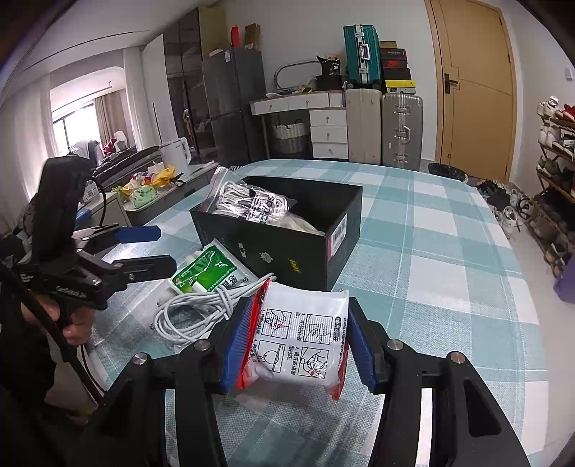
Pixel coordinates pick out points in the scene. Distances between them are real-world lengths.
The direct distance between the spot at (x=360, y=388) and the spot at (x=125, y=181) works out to 1972 millimeters.
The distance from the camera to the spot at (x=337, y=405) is 129 millimeters.
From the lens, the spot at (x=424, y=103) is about 1548 millimeters away.
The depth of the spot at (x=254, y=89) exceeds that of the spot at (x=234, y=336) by 1872 millimeters.
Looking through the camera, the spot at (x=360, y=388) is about 137 millimeters away.
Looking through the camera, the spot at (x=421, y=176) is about 481 millimeters away.
